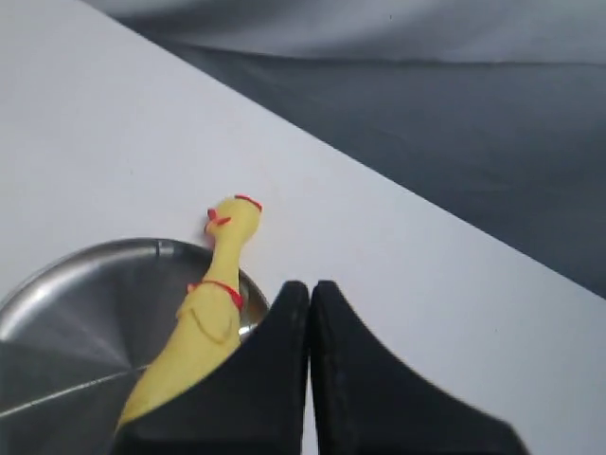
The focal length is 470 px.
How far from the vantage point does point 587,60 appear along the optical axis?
687 mm

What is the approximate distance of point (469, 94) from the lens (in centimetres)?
80.8

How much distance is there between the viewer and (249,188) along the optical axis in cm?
58.3

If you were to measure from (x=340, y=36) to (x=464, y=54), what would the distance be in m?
0.224

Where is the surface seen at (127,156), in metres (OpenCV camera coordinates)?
(-0.216, -0.063, 0.581)

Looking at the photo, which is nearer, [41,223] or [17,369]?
[17,369]

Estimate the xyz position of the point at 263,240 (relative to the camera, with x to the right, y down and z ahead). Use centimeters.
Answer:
(-4.4, 3.7, 53.4)

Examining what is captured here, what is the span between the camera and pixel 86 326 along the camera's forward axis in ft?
1.421

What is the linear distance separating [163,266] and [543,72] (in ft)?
2.070

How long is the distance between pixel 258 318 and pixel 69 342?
0.170m

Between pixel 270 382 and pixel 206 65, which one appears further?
pixel 206 65

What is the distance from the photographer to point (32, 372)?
400 millimetres

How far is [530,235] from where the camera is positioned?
919mm

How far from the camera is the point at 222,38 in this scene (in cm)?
100.0

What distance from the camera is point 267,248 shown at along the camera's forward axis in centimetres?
52.7

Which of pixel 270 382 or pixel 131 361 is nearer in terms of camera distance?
pixel 270 382

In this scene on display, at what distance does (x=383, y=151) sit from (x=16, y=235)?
698 millimetres

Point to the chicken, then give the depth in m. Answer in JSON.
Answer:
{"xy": [204, 322], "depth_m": 0.321}
